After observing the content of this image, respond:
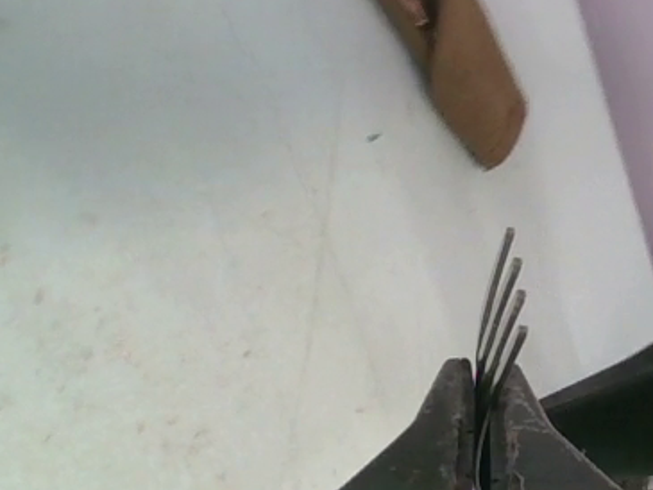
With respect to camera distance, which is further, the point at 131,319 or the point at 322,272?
the point at 322,272

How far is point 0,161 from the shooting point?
0.311 metres

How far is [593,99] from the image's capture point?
699mm

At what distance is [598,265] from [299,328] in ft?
1.158

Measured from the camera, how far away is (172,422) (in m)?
0.331

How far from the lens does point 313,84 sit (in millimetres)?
436

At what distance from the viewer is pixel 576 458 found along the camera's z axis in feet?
0.291

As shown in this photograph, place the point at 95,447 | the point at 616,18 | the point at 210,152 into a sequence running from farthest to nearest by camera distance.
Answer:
the point at 616,18
the point at 210,152
the point at 95,447

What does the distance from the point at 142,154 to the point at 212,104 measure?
49 mm

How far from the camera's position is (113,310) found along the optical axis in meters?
0.326

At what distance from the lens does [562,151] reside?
0.634 m

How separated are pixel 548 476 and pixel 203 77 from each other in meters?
0.328

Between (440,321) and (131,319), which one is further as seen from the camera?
(440,321)

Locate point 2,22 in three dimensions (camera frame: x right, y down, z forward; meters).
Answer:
(-0.117, -0.082, 0.324)

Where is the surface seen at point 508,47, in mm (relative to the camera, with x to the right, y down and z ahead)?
(146, -158, 604)

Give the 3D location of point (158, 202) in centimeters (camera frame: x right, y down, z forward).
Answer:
(-6.8, -1.7, 35.2)

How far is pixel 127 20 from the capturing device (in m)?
0.363

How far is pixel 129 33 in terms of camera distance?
0.361 m

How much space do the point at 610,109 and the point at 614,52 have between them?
5.8cm

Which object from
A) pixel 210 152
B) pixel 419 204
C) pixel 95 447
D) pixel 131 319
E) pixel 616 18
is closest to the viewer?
pixel 95 447

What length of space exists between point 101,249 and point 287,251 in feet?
0.315

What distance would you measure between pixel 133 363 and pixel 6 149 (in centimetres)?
9.2

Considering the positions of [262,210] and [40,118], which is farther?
[262,210]
